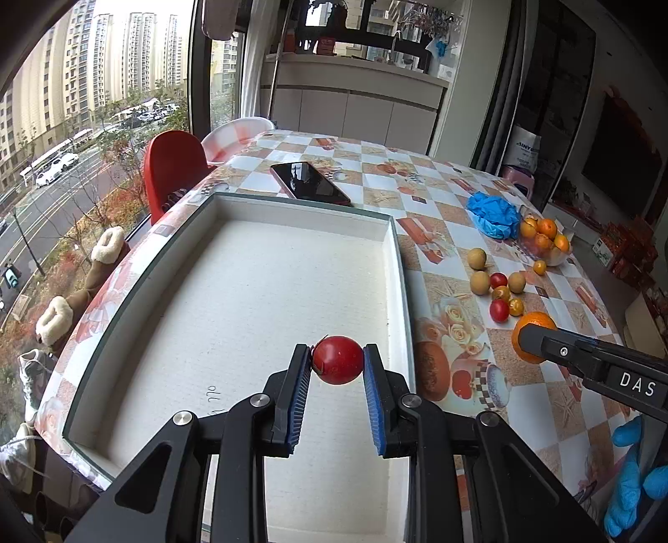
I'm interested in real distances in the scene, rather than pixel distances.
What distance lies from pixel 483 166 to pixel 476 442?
1.811 metres

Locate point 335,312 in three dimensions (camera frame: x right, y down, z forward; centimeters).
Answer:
(-0.1, 2.2, 21.2)

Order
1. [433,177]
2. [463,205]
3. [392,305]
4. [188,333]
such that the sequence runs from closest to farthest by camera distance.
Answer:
[188,333]
[392,305]
[463,205]
[433,177]

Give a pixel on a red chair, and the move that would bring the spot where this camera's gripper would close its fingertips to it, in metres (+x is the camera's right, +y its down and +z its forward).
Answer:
[175, 171], offset (-0.583, -0.447, 0.605)

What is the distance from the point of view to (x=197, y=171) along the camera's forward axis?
0.842 metres

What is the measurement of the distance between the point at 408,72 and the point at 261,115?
3.175ft

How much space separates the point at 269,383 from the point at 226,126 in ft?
4.661

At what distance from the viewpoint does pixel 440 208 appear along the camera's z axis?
390 mm

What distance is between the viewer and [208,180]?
349 mm

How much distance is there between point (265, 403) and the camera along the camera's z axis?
0.076 metres

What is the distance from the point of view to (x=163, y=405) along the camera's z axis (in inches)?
5.15

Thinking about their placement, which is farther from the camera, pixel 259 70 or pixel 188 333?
pixel 259 70

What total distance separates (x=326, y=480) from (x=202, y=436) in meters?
0.097

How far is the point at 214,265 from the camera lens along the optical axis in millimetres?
229

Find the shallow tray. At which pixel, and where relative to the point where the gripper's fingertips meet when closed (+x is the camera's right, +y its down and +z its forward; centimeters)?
(395, 267), offset (5.1, -5.0, 8.8)

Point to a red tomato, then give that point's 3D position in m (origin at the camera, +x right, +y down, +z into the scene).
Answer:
[338, 359], at (0.001, 0.032, 0.108)

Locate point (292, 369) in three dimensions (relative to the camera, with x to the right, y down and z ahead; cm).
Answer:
(-1.7, 3.2, 9.5)

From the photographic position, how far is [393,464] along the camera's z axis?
0.428 ft

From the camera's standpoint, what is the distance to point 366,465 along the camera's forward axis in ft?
0.428

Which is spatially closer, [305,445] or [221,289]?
[305,445]
